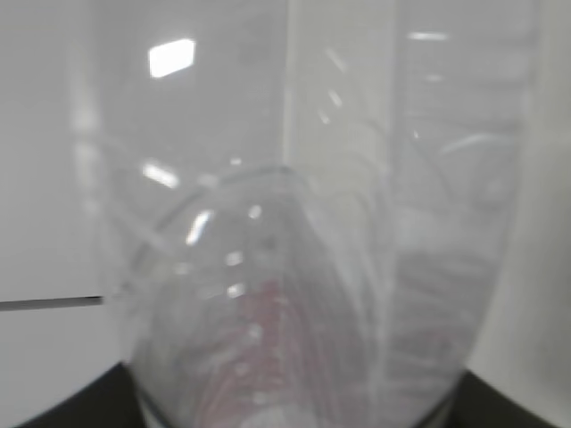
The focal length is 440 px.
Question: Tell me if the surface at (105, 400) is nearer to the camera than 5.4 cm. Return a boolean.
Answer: false

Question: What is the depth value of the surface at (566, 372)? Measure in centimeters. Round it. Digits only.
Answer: 19

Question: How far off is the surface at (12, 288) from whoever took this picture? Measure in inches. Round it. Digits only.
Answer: 14

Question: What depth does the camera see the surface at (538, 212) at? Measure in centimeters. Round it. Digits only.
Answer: 20

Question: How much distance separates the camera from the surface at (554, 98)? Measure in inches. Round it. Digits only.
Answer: 7

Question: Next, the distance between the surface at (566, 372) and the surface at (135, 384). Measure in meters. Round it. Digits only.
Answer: 0.19

